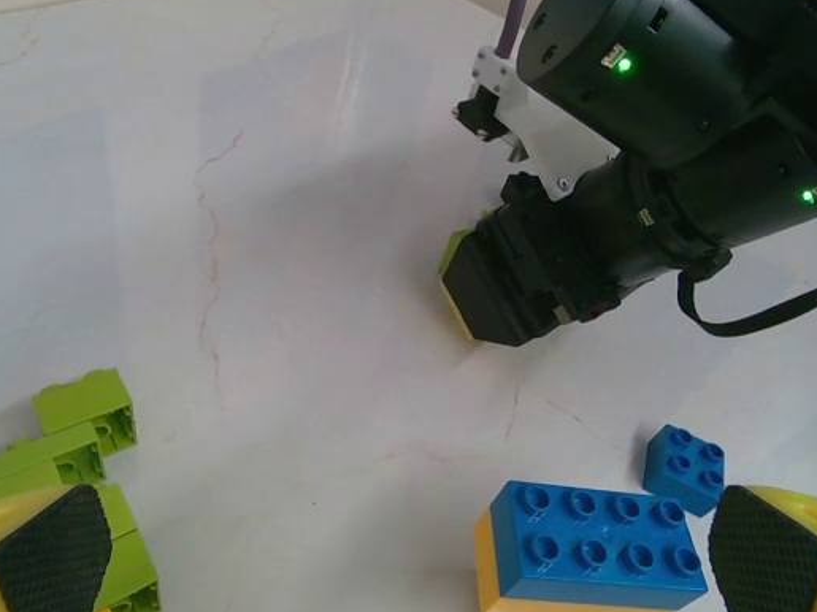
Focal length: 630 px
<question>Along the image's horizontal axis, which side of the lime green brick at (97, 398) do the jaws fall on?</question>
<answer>right</answer>
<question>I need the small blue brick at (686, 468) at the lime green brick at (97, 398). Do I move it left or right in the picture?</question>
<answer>left</answer>
